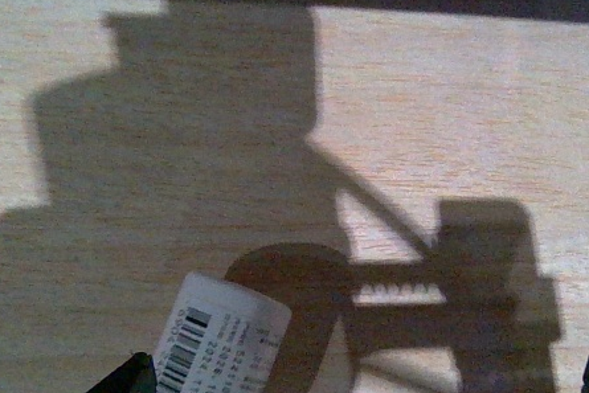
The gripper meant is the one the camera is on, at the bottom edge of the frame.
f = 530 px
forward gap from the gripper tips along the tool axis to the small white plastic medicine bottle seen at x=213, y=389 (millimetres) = 15
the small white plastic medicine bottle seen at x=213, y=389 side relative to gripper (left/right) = left
